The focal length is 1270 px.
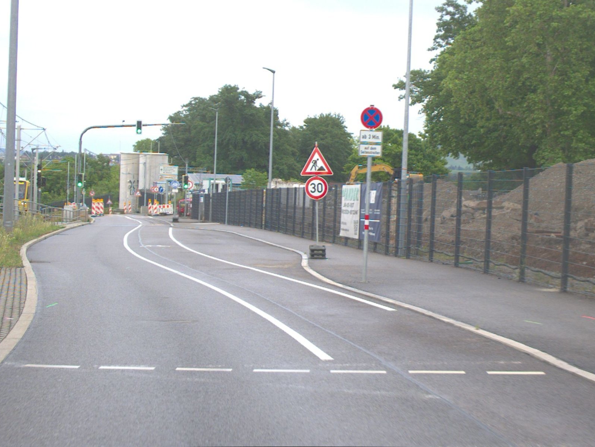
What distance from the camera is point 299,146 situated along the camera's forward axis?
33.1m

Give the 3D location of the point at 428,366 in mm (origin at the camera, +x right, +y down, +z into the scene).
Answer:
(1209, 1309, 11741)

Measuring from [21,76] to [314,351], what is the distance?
1218 inches

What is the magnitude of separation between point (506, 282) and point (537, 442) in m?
15.0

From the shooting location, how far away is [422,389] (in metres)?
10.5

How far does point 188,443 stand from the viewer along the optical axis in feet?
26.4

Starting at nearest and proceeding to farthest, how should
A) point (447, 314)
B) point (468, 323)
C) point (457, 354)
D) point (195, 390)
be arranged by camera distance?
point (195, 390), point (457, 354), point (468, 323), point (447, 314)

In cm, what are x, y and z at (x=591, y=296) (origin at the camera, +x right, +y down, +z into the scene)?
(463, 114, 2007)

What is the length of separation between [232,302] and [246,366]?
7143mm

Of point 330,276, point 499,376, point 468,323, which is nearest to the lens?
point 499,376

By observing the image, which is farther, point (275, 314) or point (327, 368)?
point (275, 314)

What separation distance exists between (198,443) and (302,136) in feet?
82.2

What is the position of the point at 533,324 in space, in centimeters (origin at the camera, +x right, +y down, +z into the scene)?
(285, 121, 1539)

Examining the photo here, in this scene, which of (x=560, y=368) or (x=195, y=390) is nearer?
(x=195, y=390)

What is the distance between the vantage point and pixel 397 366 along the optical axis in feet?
39.1

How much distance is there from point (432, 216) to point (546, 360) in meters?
20.0

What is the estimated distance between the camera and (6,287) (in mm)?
20658

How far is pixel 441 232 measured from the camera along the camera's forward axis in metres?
30.9

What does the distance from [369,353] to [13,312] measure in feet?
19.3

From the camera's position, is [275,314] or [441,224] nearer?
[275,314]

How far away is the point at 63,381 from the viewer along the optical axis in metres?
10.7

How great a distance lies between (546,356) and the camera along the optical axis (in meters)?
12.3

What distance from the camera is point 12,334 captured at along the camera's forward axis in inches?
550
